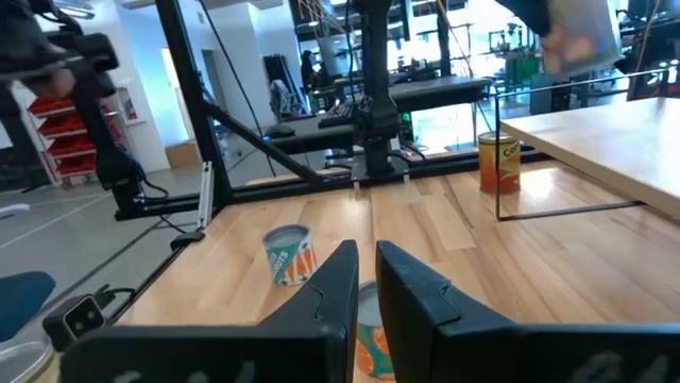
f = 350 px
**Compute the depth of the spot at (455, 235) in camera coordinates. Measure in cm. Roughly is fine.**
~49 cm

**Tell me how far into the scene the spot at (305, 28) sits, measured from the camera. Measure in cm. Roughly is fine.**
~434 cm

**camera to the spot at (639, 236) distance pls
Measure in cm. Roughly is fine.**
~41 cm

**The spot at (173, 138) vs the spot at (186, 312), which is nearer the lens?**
the spot at (186, 312)

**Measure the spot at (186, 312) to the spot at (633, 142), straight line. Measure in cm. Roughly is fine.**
~50 cm

